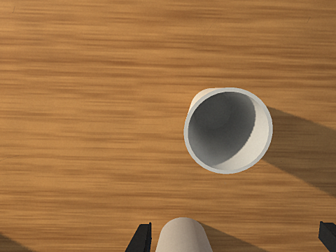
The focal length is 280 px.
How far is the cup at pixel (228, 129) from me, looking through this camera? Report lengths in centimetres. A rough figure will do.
29
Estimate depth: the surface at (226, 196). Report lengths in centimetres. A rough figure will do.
33
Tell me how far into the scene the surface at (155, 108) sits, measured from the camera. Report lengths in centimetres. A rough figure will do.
31
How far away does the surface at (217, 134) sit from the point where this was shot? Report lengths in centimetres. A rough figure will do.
29
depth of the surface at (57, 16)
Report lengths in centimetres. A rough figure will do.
29
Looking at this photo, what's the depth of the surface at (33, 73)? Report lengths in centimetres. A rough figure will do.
30
